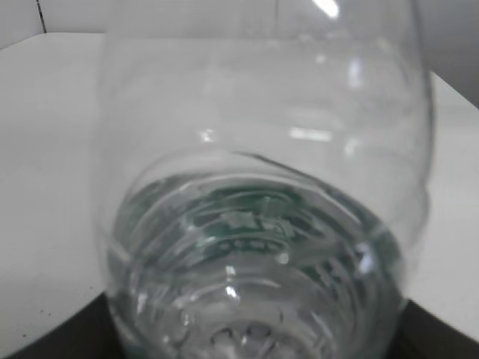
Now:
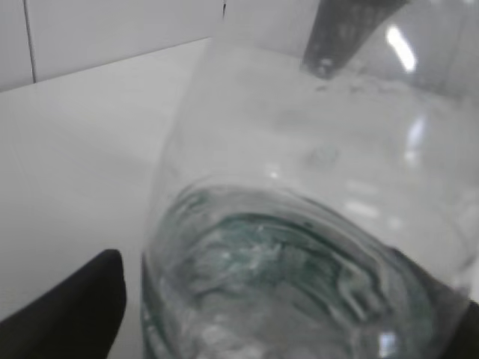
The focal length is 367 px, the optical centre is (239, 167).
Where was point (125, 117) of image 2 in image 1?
out of view
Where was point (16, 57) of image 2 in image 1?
out of view
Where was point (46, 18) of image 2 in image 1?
out of view
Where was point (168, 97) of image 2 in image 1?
out of view
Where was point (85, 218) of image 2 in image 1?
out of view
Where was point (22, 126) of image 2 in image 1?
out of view
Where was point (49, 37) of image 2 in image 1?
out of view
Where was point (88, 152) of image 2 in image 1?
out of view
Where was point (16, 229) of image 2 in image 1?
out of view
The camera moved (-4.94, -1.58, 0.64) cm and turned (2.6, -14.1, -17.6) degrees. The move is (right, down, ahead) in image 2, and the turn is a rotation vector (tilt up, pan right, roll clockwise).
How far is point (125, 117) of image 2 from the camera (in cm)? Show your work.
Same point in image 1: out of view, so can't triangulate
Depth by eye ≈ 28.6 cm
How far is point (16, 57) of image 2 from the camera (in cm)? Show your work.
Same point in image 1: out of view, so can't triangulate
Depth by eye ≈ 29.2 cm
